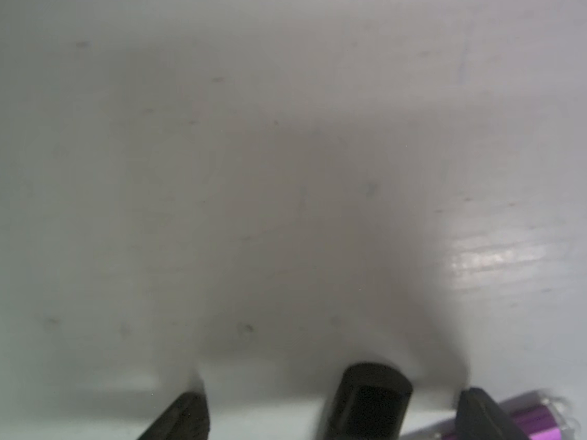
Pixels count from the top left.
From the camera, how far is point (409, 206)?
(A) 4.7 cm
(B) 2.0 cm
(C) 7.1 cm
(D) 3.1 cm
C

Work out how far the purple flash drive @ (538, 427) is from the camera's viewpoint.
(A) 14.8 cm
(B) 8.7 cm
B

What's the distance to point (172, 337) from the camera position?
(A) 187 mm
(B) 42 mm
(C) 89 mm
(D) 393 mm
C

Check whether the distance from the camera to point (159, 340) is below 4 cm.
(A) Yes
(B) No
B

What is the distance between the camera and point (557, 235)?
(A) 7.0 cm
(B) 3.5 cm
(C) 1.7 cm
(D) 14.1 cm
A

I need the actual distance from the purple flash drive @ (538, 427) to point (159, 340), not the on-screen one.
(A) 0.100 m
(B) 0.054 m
A

